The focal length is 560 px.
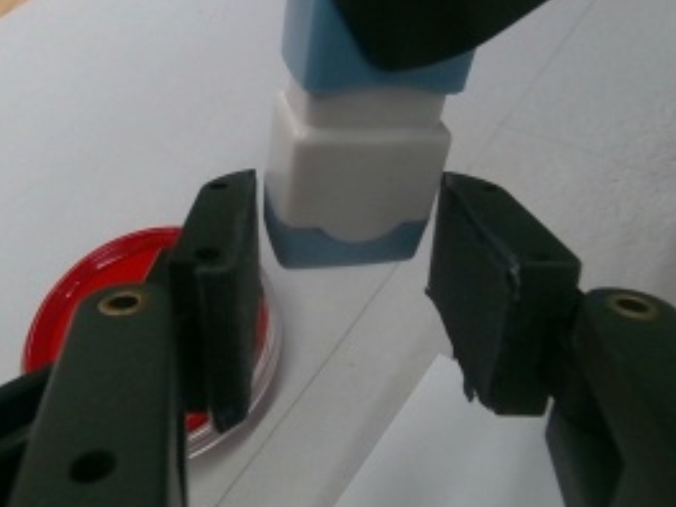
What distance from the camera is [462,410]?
155 millimetres

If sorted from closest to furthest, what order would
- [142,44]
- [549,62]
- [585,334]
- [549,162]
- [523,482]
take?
[585,334]
[523,482]
[549,162]
[549,62]
[142,44]

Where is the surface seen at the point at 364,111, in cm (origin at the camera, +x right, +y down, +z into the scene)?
(0.4, -2.3, 9.3)

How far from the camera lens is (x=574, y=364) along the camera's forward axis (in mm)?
81

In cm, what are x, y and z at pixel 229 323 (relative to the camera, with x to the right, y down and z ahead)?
(-1.7, 1.1, 8.4)

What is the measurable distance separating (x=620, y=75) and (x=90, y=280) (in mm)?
221

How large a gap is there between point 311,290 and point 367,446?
2.18 inches

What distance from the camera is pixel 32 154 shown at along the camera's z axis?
244 millimetres

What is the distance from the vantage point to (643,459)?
6.2 centimetres

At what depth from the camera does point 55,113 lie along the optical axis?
26.1 centimetres

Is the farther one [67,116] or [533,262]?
[67,116]

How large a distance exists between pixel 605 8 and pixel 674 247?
0.460 ft

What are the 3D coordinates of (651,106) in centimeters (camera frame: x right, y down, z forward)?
(12.1, -5.7, 22.2)

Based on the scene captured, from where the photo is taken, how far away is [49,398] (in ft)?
0.20

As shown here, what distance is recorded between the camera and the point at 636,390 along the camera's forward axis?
0.07 meters

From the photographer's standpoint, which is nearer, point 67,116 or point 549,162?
point 549,162

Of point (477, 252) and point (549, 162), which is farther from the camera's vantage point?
point (549, 162)

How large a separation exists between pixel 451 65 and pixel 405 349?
0.10 metres

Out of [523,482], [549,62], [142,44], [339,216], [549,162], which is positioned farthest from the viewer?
[142,44]

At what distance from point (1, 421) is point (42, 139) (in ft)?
0.71

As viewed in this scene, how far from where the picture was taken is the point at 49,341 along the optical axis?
0.545 ft

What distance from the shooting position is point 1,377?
17.6cm

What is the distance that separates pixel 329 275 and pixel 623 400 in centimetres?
12.7
